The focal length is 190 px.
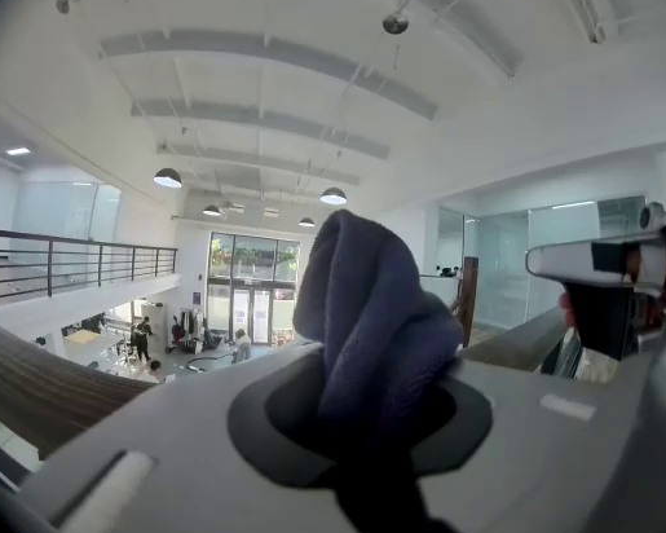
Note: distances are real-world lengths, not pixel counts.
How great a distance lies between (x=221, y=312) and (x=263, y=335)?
5.120 ft

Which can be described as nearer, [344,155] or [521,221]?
[521,221]

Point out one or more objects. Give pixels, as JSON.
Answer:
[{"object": "cloth", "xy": [373, 322]}]

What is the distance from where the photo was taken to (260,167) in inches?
150.62

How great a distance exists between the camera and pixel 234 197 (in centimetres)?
554.0

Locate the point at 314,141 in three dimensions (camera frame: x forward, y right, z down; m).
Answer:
(3.177, -0.378, -2.252)

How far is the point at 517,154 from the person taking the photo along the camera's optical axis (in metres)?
1.209

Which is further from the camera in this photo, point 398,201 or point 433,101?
point 398,201

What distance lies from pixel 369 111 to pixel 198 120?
270.2 centimetres

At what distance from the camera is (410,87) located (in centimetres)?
174.5

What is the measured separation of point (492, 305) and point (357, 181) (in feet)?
12.931

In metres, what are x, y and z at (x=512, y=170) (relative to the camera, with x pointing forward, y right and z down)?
(1.280, 1.695, -0.911)

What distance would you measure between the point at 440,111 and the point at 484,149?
3.331 feet

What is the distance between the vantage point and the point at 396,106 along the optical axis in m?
2.115

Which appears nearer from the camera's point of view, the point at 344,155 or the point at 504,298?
the point at 504,298

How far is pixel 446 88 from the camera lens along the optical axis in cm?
159.2

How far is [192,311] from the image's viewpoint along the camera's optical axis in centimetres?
543.6

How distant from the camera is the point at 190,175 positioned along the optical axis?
4.263m
